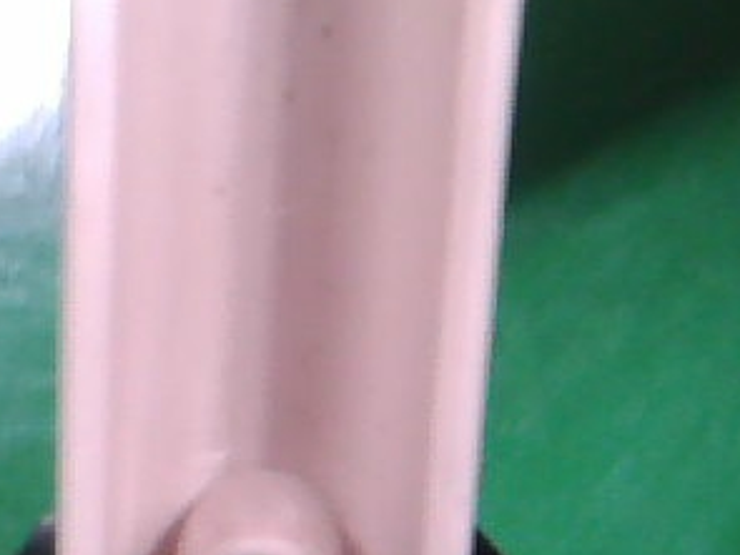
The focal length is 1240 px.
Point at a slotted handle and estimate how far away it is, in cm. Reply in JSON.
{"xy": [269, 367], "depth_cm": 11.1}
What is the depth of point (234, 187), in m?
0.109
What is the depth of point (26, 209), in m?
0.179
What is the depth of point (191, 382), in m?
0.108
